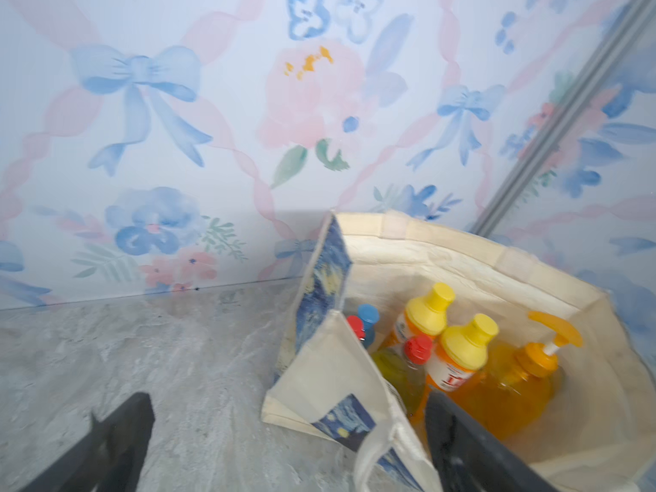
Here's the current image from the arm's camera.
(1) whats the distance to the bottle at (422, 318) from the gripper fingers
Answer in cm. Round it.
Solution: 33 centimeters
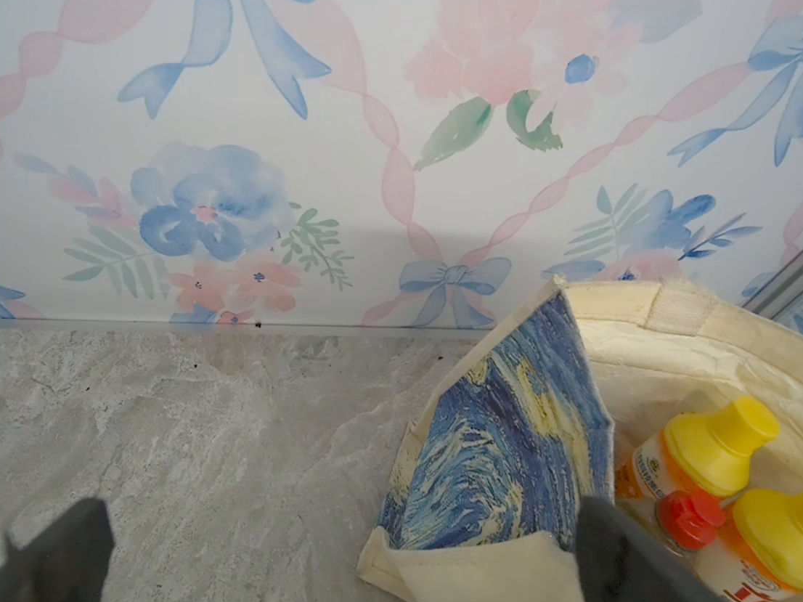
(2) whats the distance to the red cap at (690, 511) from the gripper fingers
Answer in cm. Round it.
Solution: 32 centimeters
